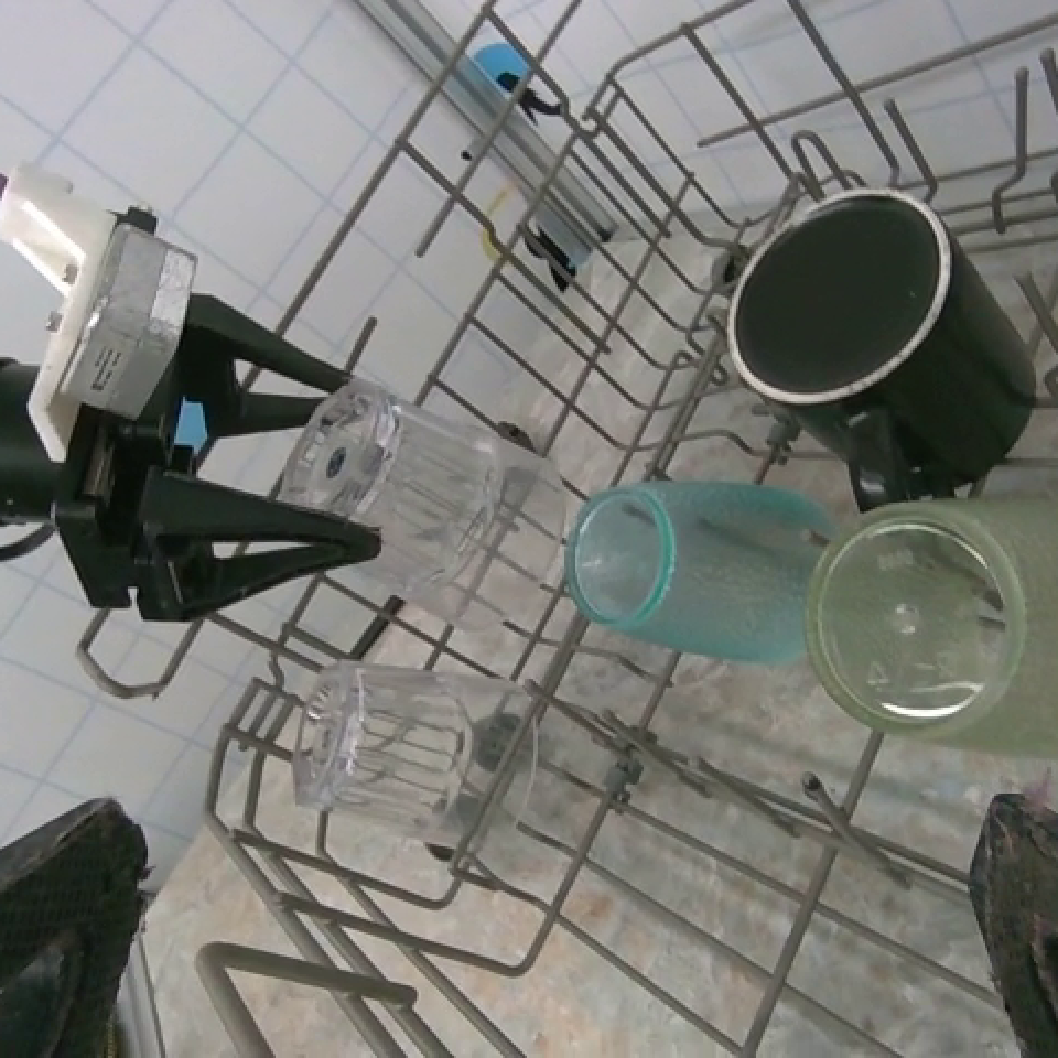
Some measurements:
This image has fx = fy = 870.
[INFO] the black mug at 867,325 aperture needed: 7.5 centimeters
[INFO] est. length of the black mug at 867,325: 11.4 centimeters
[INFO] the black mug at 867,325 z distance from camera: 28.0 centimeters
